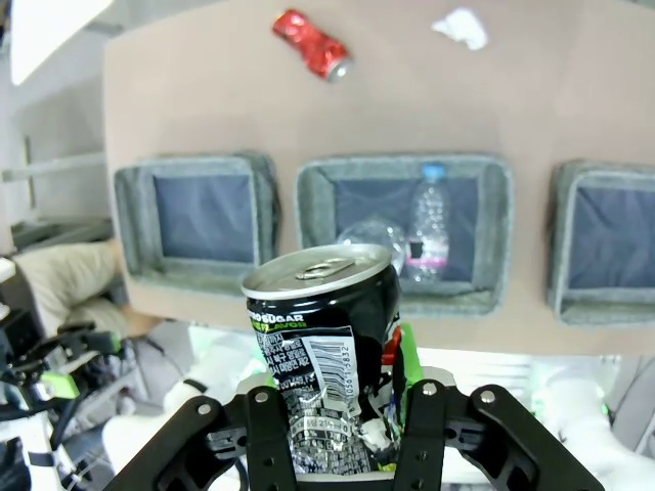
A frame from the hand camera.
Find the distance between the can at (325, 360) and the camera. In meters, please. 0.109 m
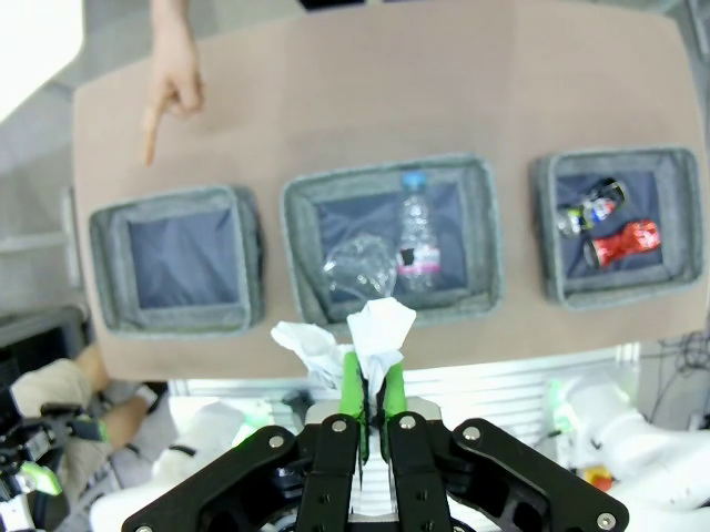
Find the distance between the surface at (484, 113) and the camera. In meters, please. 0.562 m
